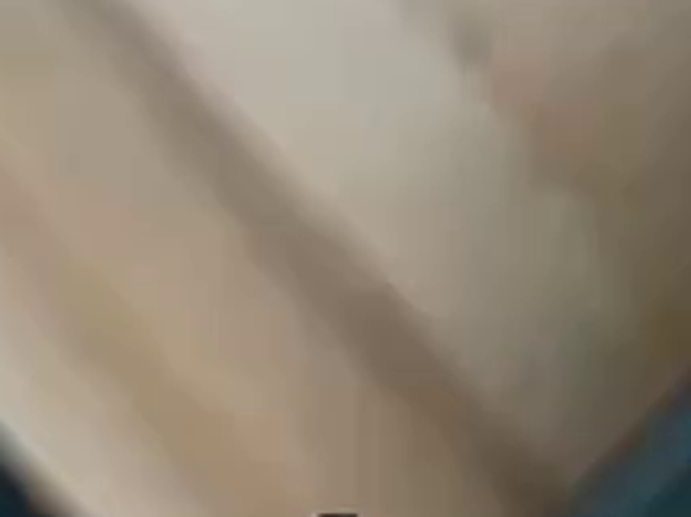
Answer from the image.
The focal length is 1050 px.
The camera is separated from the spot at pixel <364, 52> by 184mm.
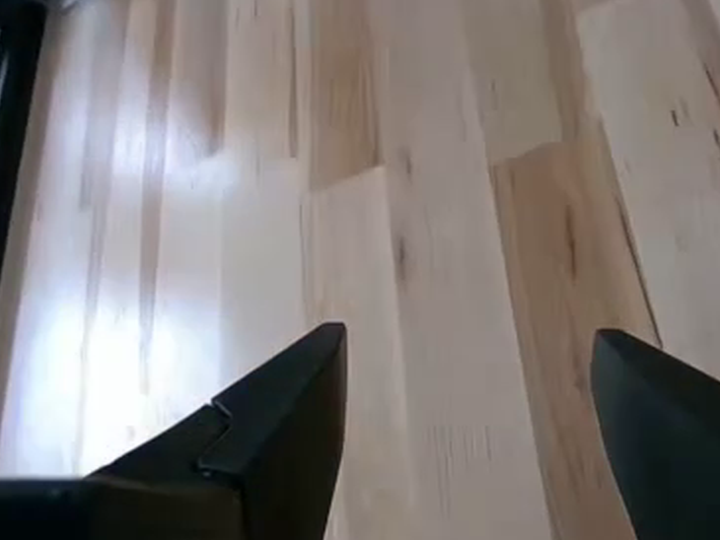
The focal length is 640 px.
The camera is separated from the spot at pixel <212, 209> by 320mm.
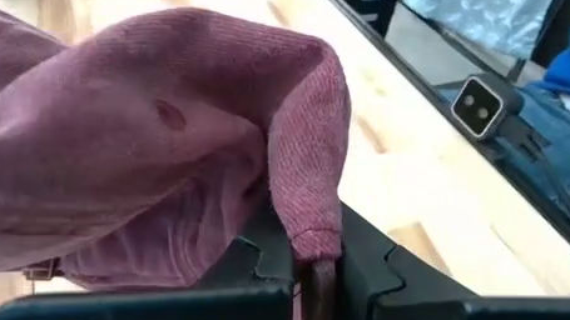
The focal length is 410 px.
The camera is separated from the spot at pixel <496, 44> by 2321mm.
